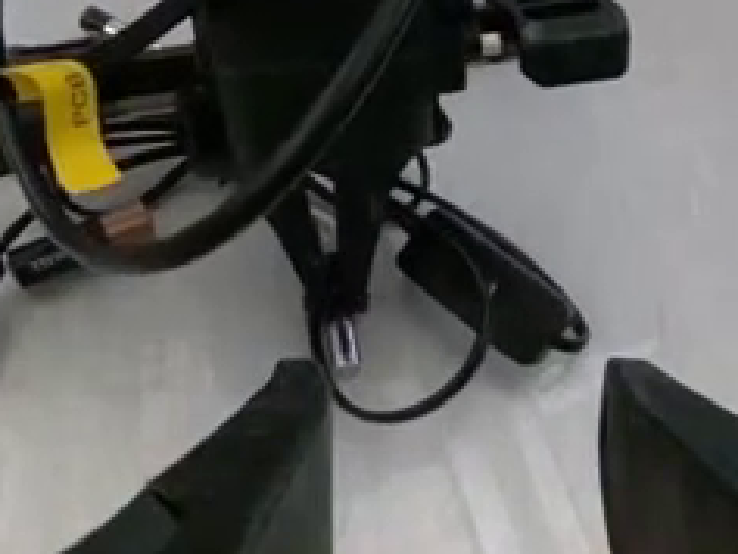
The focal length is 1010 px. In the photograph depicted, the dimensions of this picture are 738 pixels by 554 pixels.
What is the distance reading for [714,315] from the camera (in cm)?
36.3

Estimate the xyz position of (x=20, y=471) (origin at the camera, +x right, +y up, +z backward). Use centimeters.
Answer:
(-10.8, -6.0, -32.0)

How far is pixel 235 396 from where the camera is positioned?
13.23 inches

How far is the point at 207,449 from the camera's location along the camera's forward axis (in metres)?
0.084

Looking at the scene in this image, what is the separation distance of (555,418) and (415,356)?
0.167ft

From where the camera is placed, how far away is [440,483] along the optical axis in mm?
326

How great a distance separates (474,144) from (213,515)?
0.334m

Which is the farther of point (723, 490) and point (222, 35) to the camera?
point (222, 35)

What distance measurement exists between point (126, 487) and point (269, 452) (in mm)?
252

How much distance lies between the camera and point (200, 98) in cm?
30.3

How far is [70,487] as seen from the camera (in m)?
0.318

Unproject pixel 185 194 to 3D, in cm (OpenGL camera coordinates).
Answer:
(-6.5, 3.0, -36.5)

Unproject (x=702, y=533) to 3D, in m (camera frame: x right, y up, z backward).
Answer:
(0.027, -0.021, -0.083)

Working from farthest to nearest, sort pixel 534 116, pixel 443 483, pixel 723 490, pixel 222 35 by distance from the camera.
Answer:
pixel 534 116, pixel 443 483, pixel 222 35, pixel 723 490

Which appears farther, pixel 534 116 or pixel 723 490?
pixel 534 116

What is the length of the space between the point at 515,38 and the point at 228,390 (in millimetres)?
145

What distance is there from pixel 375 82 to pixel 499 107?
0.173m

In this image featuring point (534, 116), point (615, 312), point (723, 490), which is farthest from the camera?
point (534, 116)

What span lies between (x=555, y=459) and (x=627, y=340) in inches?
2.07

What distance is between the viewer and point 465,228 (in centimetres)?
34.6

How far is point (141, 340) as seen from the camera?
1.129 ft

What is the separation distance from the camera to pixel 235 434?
3.40 inches
